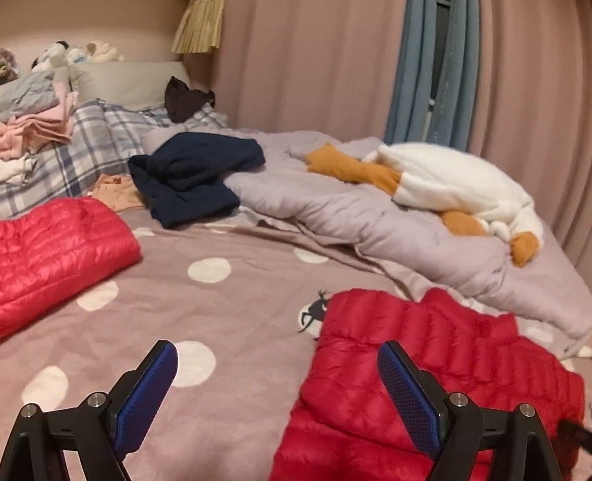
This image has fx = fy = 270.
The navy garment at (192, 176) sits 61.1 centimeters from the camera.
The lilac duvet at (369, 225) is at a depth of 51.4 centimeters.
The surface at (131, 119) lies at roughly 84.0 centimeters from the camera.
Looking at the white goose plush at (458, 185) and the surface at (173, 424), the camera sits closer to the surface at (173, 424).
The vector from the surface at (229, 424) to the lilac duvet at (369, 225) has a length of 41.6 centimeters.
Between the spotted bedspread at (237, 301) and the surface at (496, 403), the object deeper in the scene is the spotted bedspread at (237, 301).
